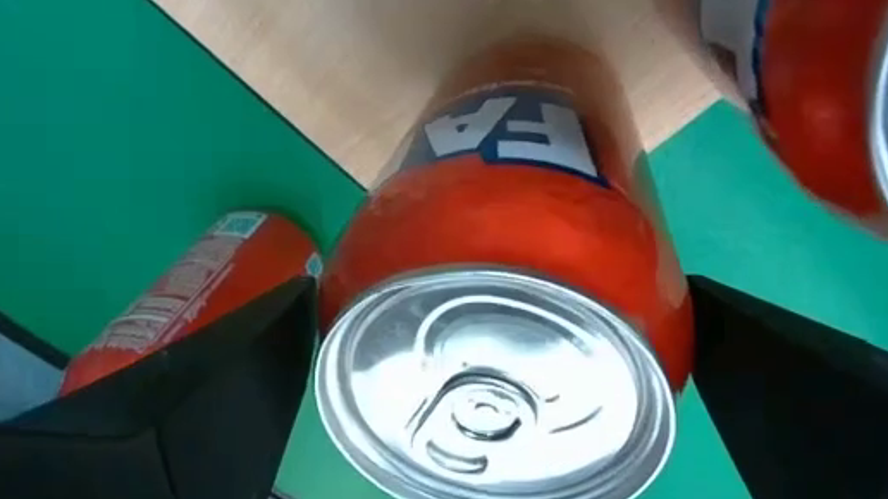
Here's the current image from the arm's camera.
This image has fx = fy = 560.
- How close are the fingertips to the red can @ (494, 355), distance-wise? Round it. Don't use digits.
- two centimetres
